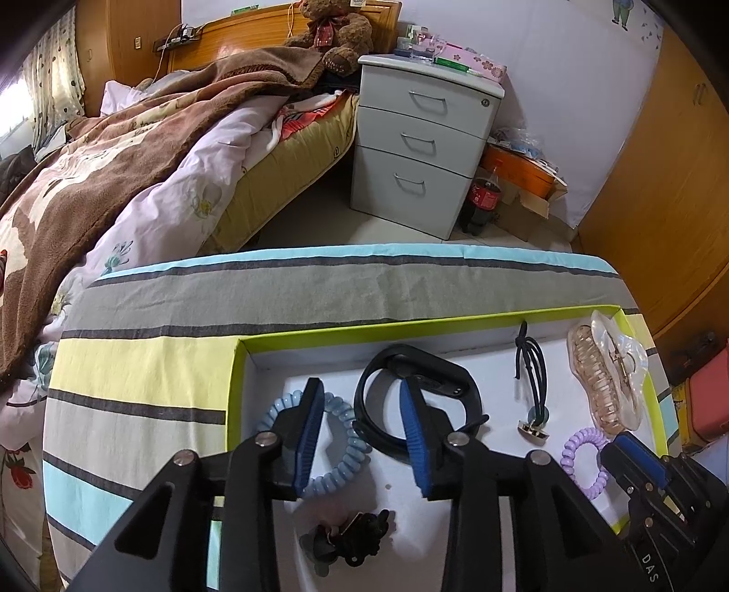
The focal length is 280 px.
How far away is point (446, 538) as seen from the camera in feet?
0.329

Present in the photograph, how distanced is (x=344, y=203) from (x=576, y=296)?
935 millimetres

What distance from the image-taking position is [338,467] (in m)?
0.114

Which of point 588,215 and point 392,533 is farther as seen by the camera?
point 588,215

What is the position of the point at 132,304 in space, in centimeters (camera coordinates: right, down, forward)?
(-16.7, -0.7, 15.5)

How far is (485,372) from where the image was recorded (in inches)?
6.00

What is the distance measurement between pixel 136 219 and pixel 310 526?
0.403m

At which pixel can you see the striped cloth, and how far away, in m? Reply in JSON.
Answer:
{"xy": [137, 364], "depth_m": 0.133}

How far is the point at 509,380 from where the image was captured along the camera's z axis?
0.150 metres

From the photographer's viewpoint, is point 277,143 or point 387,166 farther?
point 387,166

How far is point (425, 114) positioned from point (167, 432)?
0.845 metres

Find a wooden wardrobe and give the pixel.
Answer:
(661, 182)

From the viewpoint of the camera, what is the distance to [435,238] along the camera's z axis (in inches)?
37.83

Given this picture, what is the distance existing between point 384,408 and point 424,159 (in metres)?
0.809

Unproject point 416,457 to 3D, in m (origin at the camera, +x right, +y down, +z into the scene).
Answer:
(0.017, 0.045, 0.078)

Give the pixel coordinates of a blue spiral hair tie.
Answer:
(351, 451)

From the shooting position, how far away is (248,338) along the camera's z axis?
0.389ft

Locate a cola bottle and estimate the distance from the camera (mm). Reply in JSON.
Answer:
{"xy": [483, 201], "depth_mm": 843}

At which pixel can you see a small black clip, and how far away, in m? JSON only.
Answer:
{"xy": [356, 538], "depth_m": 0.088}

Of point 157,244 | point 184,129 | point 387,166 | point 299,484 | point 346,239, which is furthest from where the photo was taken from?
point 346,239

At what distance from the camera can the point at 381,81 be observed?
1.879 ft

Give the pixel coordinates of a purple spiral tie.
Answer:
[583, 460]

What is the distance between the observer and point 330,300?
0.559ft
